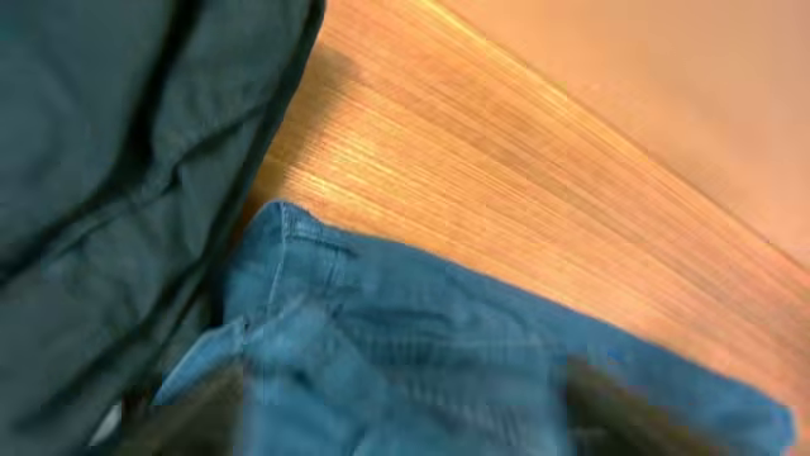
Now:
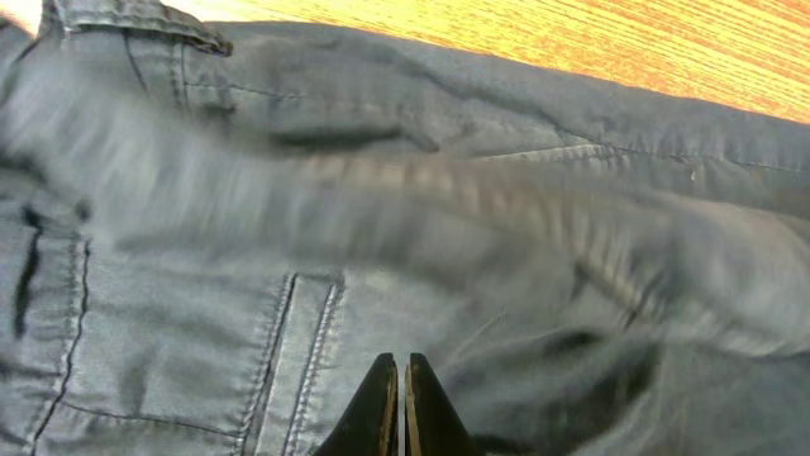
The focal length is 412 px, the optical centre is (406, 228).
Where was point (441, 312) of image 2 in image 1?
out of view
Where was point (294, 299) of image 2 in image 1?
out of view
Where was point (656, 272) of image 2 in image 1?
out of view
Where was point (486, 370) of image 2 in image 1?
out of view
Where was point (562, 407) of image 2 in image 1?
out of view
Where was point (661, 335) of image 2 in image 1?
out of view
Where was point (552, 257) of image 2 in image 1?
out of view
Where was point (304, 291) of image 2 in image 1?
out of view
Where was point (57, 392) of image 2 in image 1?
out of view
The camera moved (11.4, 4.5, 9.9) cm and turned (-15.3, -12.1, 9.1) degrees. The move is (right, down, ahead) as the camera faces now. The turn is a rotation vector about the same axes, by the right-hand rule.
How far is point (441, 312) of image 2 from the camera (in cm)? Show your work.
Same point in image 1: out of view, so can't triangulate
Estimated depth ≈ 16.6 cm
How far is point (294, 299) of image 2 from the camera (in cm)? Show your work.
Same point in image 1: out of view, so can't triangulate
Estimated depth ≈ 15.5 cm
